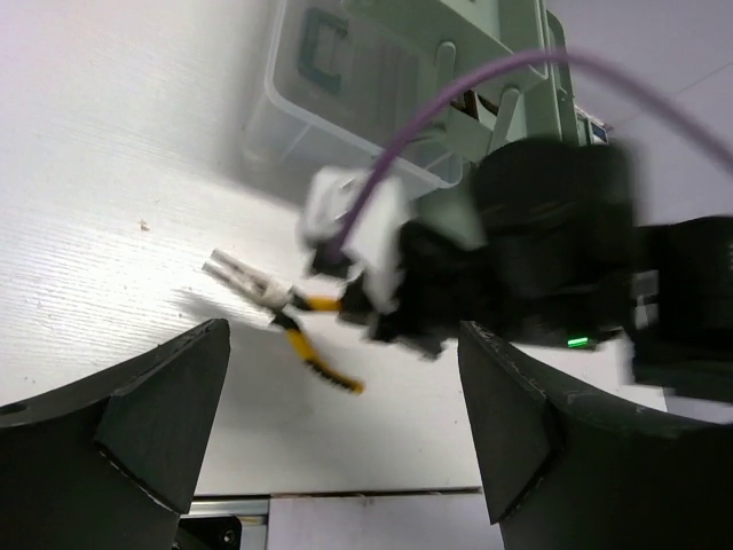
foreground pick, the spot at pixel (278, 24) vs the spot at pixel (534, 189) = spot at pixel (534, 189)
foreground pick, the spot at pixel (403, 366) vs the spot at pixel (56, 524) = spot at pixel (56, 524)
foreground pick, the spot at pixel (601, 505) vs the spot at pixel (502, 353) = spot at pixel (601, 505)
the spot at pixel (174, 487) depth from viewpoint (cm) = 10.8
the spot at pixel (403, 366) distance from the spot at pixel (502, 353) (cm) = 38.2
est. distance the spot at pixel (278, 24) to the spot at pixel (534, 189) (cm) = 30.9
